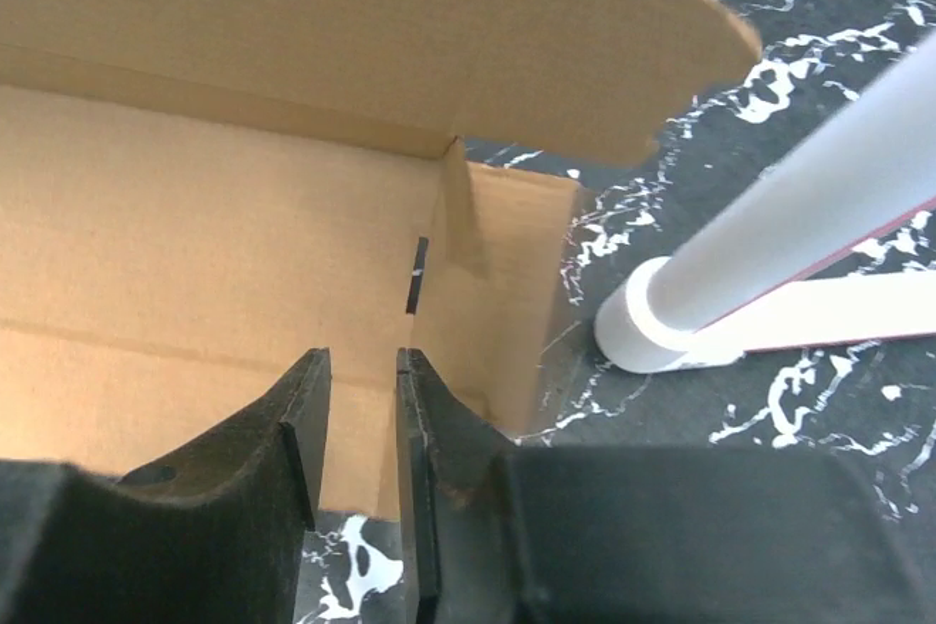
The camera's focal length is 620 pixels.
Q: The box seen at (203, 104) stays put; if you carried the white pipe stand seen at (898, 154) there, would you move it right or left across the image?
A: Left
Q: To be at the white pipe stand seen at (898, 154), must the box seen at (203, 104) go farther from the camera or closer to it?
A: Closer
